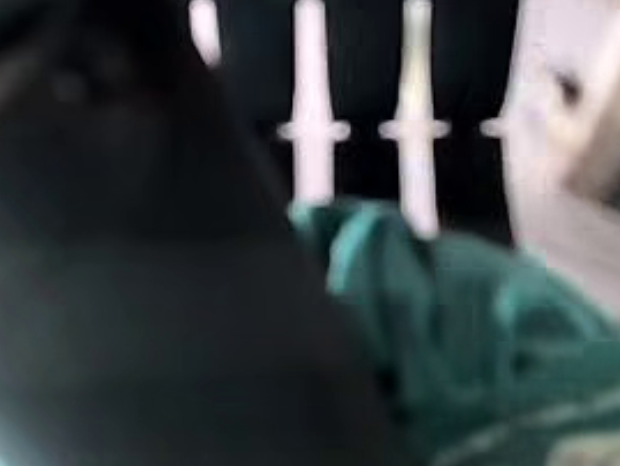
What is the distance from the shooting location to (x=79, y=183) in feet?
0.17

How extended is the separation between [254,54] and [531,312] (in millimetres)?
60

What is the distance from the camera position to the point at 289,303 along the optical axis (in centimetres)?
6.1

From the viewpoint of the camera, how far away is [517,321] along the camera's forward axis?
91 mm

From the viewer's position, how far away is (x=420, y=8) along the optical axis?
0.331 ft

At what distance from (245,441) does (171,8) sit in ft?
0.12

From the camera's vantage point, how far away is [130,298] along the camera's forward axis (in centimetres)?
5.5

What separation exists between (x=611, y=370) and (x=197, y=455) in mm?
55

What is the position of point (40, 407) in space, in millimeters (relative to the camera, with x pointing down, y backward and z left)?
(13, -57, 21)

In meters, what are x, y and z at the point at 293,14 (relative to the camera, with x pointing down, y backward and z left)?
(-0.035, -0.109, 0.003)

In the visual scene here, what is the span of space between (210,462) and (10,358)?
0.060 ft

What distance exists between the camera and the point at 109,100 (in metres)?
0.05

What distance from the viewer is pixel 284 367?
61mm

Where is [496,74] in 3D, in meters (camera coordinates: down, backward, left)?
(-0.027, -0.112, -0.032)

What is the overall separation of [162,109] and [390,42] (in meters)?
0.07

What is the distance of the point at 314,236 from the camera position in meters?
0.09

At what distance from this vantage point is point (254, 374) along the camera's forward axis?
6.0 centimetres
